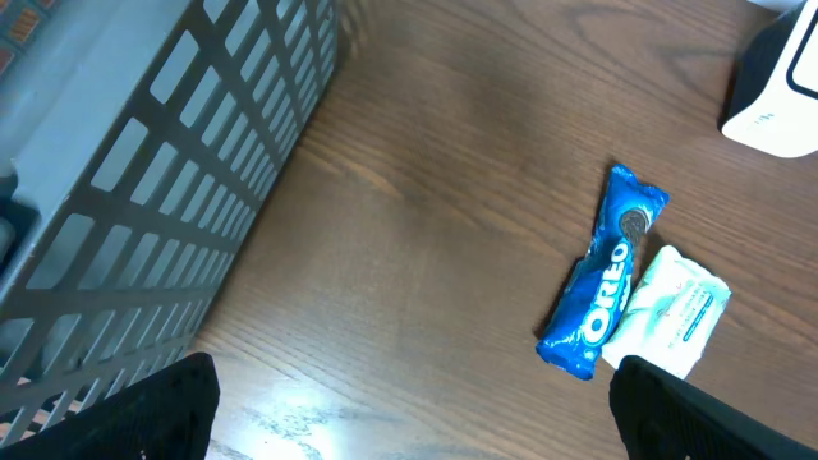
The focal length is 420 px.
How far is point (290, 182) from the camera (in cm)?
37.3
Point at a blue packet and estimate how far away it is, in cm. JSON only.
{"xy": [592, 304], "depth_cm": 34.2}
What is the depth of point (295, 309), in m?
0.357
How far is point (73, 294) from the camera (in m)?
0.159
